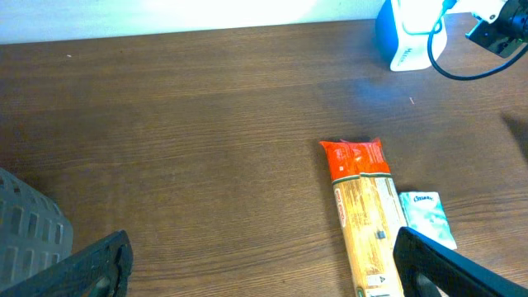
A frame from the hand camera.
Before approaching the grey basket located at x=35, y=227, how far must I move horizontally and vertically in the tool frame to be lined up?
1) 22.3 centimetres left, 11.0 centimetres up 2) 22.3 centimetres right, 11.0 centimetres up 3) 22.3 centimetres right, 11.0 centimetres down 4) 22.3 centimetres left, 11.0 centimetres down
4) 22.3 centimetres left, 11.0 centimetres down
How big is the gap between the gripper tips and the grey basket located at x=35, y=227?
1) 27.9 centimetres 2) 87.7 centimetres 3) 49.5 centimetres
1) 27.9 centimetres
